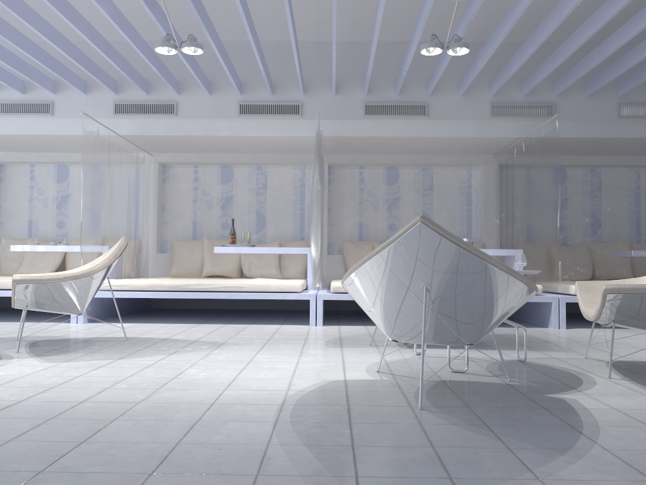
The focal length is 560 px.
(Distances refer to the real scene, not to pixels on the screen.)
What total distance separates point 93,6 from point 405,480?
18.3 ft

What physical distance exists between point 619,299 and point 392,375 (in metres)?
1.17

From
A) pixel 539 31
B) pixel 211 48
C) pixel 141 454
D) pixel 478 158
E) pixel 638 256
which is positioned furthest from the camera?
pixel 478 158

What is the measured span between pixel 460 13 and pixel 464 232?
283cm

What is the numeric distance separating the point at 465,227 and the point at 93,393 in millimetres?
5802

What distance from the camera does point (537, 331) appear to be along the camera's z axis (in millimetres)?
4905

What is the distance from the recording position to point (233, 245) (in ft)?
19.9

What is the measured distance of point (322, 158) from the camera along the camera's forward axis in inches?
220

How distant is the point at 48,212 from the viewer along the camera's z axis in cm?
746

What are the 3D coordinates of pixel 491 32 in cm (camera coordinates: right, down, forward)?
(181, -225, 601)

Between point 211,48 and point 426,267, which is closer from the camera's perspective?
point 426,267

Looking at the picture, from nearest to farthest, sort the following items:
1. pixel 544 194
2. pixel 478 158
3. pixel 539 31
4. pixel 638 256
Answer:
pixel 539 31 → pixel 544 194 → pixel 638 256 → pixel 478 158

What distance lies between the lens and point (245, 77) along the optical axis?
247 inches

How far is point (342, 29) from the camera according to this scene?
5.97m

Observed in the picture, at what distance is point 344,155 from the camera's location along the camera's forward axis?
722cm

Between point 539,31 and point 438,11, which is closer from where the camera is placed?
point 539,31

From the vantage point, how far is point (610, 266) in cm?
693

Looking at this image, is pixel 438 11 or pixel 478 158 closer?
pixel 438 11

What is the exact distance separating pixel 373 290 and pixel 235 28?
447 cm

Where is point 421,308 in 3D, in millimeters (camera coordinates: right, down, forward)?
(418, 279, 2371)

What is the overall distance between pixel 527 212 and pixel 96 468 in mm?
5350

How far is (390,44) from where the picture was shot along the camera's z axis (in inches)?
246

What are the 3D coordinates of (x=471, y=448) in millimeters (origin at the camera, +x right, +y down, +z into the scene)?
(448, 622, 1688)
